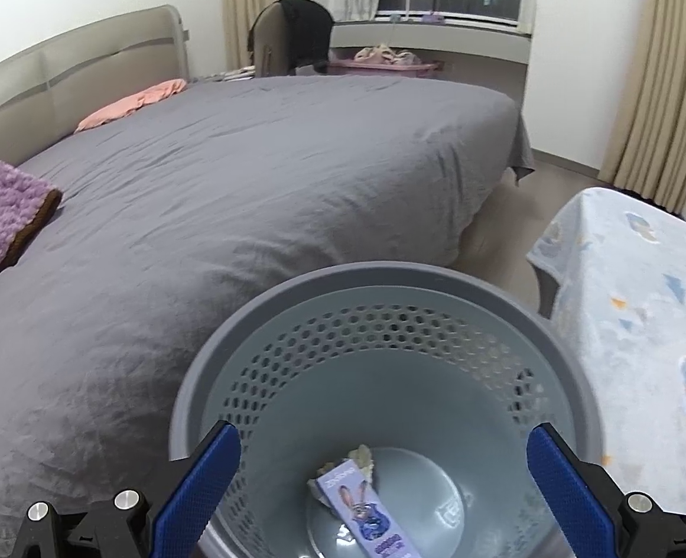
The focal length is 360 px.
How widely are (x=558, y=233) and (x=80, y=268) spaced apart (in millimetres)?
695

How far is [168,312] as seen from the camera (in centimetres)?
27.7

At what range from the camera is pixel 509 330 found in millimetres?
255

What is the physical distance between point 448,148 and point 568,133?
1600 mm

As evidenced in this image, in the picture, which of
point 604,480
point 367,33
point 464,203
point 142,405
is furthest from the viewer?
point 367,33

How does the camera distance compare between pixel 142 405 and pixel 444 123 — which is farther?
pixel 444 123

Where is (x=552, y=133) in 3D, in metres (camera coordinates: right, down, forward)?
(1.169, -0.888, 1.724)

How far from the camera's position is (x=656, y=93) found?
44.14 inches

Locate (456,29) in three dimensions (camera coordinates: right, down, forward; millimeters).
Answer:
(649, -1624, 1831)

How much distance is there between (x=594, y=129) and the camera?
154.5 centimetres

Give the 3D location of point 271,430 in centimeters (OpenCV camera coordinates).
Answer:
(-6.7, 13.3, 30.0)

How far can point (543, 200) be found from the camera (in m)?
1.476

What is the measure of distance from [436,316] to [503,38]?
7.325 ft

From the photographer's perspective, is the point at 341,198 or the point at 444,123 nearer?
the point at 341,198

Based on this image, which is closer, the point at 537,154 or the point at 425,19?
the point at 537,154

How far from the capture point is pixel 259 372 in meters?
0.280

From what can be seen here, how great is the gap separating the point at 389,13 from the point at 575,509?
316.4 cm

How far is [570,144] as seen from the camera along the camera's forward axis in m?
1.691

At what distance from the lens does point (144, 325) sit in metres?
0.263

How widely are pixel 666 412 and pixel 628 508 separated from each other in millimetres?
222

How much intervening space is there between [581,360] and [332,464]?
0.297m

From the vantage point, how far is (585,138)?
160.8 cm

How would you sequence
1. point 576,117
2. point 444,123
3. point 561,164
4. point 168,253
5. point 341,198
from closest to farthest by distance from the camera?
point 168,253 < point 341,198 < point 444,123 < point 576,117 < point 561,164
